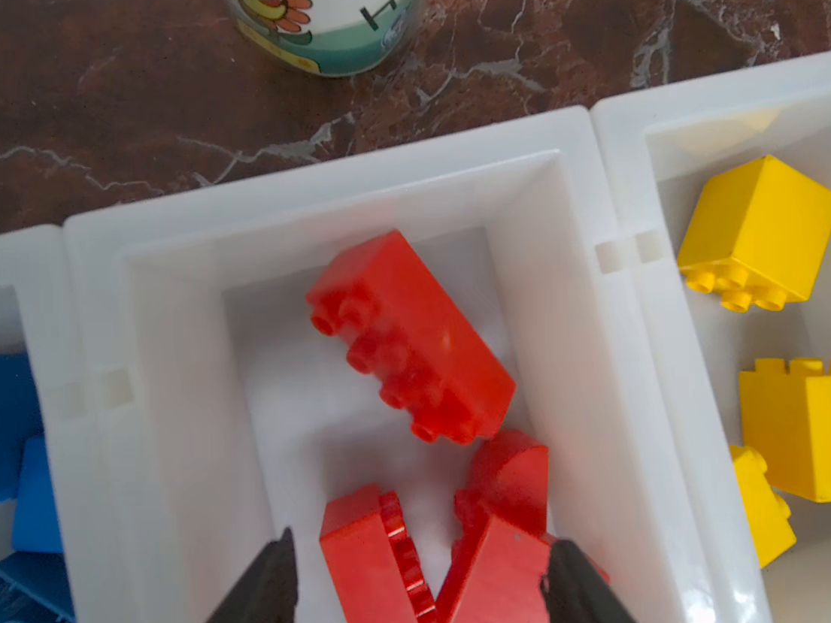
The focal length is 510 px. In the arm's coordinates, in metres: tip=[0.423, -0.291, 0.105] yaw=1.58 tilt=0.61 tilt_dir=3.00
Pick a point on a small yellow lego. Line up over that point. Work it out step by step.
Small yellow lego: at (767, 510)
Going straight down, the gripper lands at: (391, 468)
Offset right in the picture ≈ 0.120 m
Offset up in the picture ≈ -0.010 m
Picture right, in the arm's axes = (cos(yaw), sin(yaw)) = (cos(1.58), sin(1.58)) = (-0.009, 1.000)
Picture up, in the arm's axes = (-sin(yaw), cos(yaw)) = (-1.000, -0.009)
Move = offset right × picture right + offset up × picture up = 0.120 × (-0.009, 1.000) + (-0.010) × (-1.000, -0.009) = (0.009, 0.120) m
Goal = tip + move = (0.423, -0.291) + (0.009, 0.120) = (0.432, -0.171) m
Distance to move = √(0.009² + 0.120²) = 0.120 m
Already lined up (within 0.02 m)? 0.120 ≥ 0.02, so no
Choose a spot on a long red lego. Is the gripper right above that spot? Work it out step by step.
Long red lego: at (381, 303)
Going straight down, the gripper lands at: (391, 468)
Offset right in the picture ≈ -0.006 m
Offset up in the picture ≈ 0.050 m
Picture right, in the arm's axes = (cos(yaw), sin(yaw)) = (cos(1.58), sin(1.58)) = (-0.009, 1.000)
Picture up, in the arm's axes = (-sin(yaw), cos(yaw)) = (-1.000, -0.009)
Move = offset right × picture right + offset up × picture up = -0.006 × (-0.009, 1.000) + 0.050 × (-1.000, -0.009) = (-0.050, -0.006) m
Goal = tip + move = (0.423, -0.291) + (-0.050, -0.006) = (0.373, -0.297) m
Distance to move = √((-0.050)² + (-0.006)²) = 0.050 m
Lined up (within 0.02 m)? 0.050 ≥ 0.02, so no
